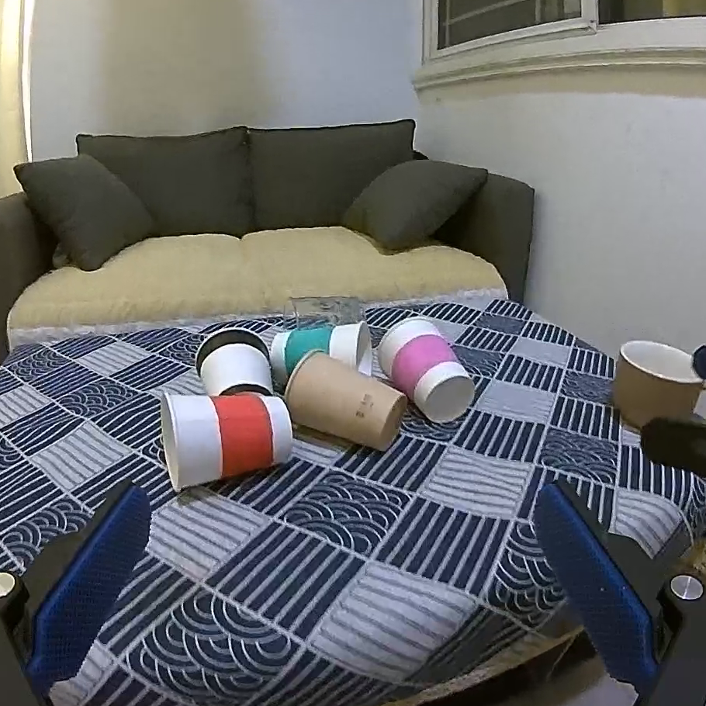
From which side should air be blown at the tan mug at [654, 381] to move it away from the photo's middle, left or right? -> left
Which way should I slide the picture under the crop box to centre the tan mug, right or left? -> left
